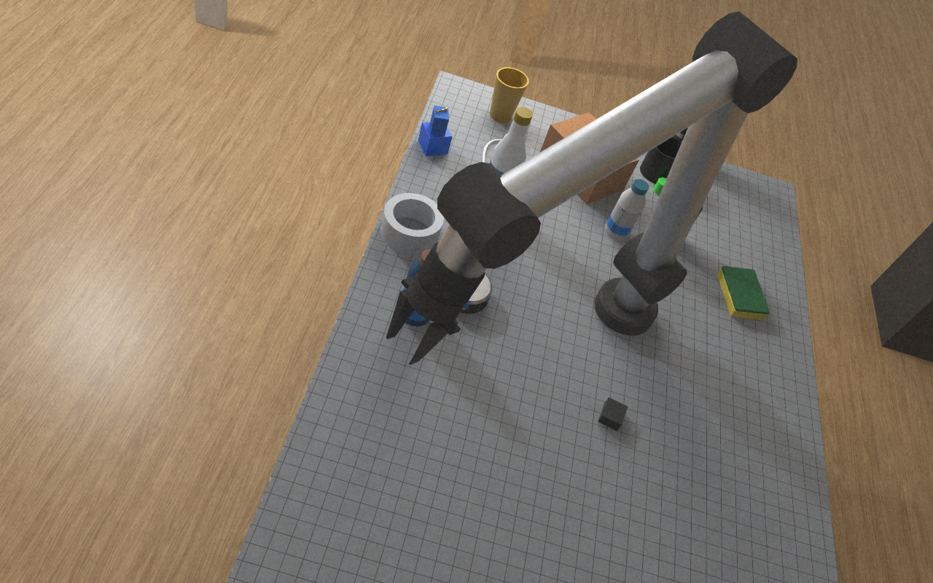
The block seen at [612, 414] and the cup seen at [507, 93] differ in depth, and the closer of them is the block.
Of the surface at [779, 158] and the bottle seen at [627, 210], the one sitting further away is the surface at [779, 158].
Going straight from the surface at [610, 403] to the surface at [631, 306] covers 0.19 metres.
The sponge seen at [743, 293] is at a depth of 1.49 metres.
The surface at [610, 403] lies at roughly 1.27 metres from the camera.
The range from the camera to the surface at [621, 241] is 1.55 metres.
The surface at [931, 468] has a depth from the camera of 2.21 metres.
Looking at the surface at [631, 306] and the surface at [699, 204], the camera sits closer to the surface at [699, 204].
